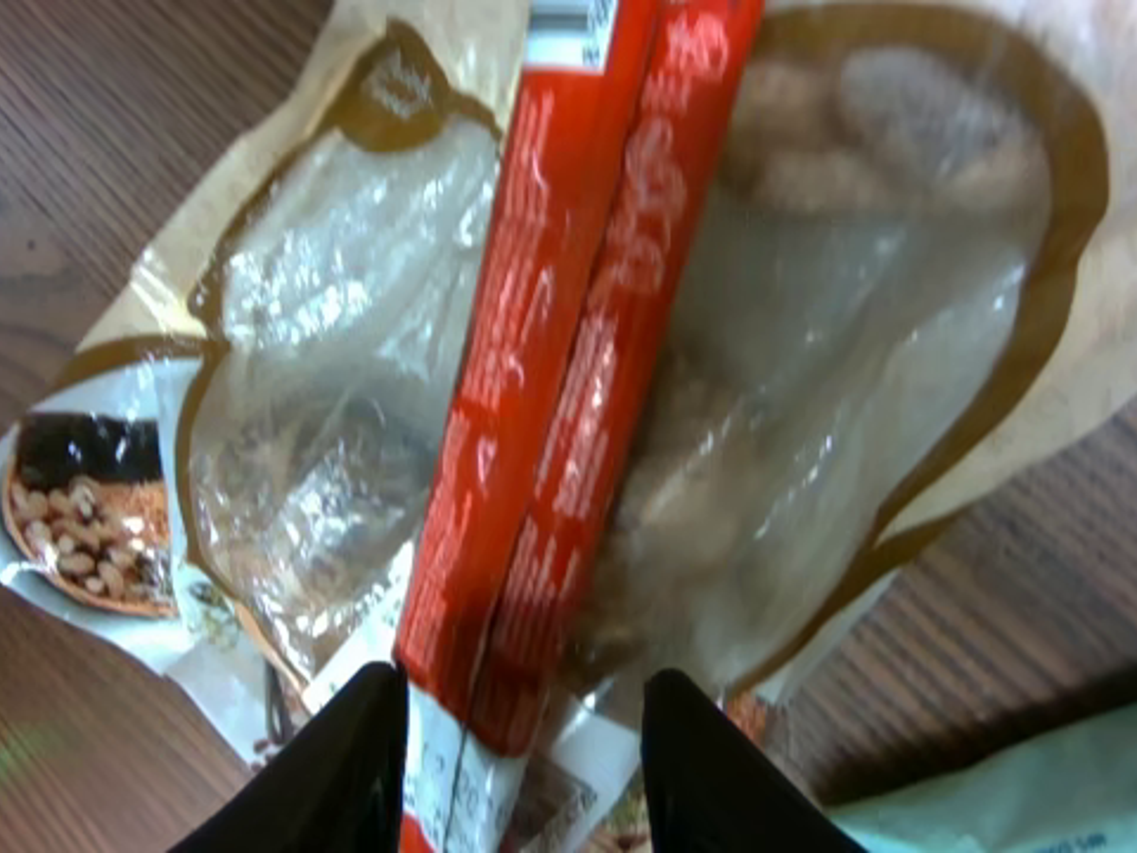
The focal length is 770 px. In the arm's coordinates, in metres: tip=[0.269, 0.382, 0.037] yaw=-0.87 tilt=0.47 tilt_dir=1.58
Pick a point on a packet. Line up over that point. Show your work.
Packet: at (998, 202)
Where the gripper would land: (529, 705)
Error right in the image ≈ 0.050 m
Error up in the image ≈ 0.061 m
Image right, in the arm's axes = (cos(yaw), sin(yaw)) = (cos(-0.87), sin(-0.87)) = (0.645, -0.764)
Image up, in the arm's axes = (-sin(yaw), cos(yaw)) = (0.764, 0.645)
Move = error right * image right + error up * image up = 0.050 * (0.645, -0.764) + 0.061 * (0.764, 0.645) = (0.079, 0.001) m
Goal = tip + move = (0.269, 0.382) + (0.079, 0.001) = (0.348, 0.383) m
Distance to move = sqrt(0.079^2 + 0.001^2) = 0.079 m
Lined up before the move (within 0.02 m)? 0.079 >= 0.02, so no
